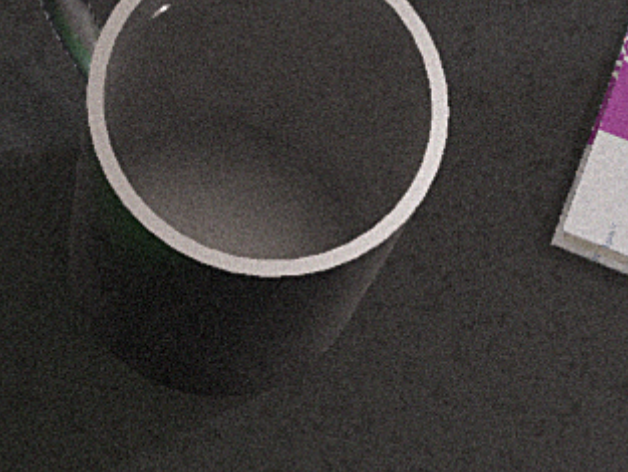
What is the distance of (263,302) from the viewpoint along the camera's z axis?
0.45 metres

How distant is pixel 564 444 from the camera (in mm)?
534

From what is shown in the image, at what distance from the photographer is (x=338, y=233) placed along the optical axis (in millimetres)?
537

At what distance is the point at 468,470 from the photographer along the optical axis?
52.9cm

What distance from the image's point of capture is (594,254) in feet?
1.79

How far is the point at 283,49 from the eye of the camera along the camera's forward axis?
49.4cm
